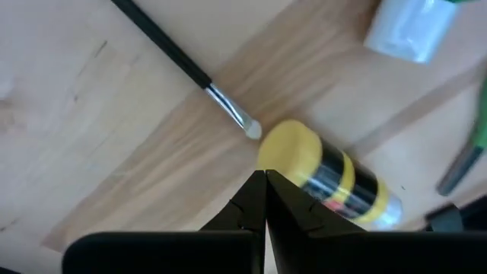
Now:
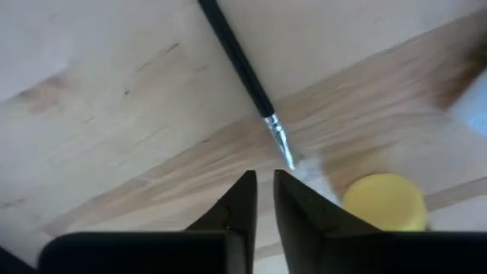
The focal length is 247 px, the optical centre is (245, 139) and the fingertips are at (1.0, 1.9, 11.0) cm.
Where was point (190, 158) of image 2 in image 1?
[154, 144]
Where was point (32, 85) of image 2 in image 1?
out of view
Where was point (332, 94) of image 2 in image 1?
[261, 53]
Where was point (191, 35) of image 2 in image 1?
[115, 31]
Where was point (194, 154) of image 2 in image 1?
[156, 139]
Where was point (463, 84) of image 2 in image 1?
[372, 14]
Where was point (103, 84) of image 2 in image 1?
[51, 96]
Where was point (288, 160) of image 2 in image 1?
[241, 123]
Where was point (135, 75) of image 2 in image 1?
[77, 80]
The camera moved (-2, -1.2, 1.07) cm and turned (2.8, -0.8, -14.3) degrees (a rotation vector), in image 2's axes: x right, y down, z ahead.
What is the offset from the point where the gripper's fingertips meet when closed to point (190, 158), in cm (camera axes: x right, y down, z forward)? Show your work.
Match in image 1: (154, 144)
Lens distortion: small
Corrected for the turn = (154, 144) rotated by (-2.8, 0.8, 14.3) degrees = (158, 134)
Parallax in x = 158 - 190 = -32 px
Pixels from centre = 158 - 245 = -87 px
Depth = (focal length * move right - pixels from centre * move ahead) / parallax = (247 * (-2) - (-87) * 1.07) / (-32) = (-494 - (-93.09)) / (-32) = -400.91 / (-32) = 12.5 cm
Right of the camera = (x - centre x) * depth / focal length = (190 - 245) * 12.5 / 247 = -2.8 cm
Down from the camera = (y - centre y) * depth / focal length = (158 - 139) * 12.5 / 247 = 1.0 cm
Offset = (right, down, depth) - fingertips = (-2.8, 1.0, 12.5) - (1.0, 1.9, 11.0) = (-3.8, -0.9, 1.5) cm
Between the fingers? no
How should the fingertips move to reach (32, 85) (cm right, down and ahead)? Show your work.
Match in image 1: out of view, so can't triangulate
Depth by eye ≈ 9.8 cm
Right of the camera = (x - centre x) * depth / focal length = (32 - 245) * 9.8 / 247 = -8.5 cm
Down from the camera = (y - centre y) * depth / focal length = (85 - 139) * 9.8 / 247 = -2.1 cm
Offset = (right, down, depth) - fingertips = (-8.5, -2.1, 9.8) - (1.0, 1.9, 11.0) = (-9.5, -4.0, -1.2) cm
Between the fingers? no
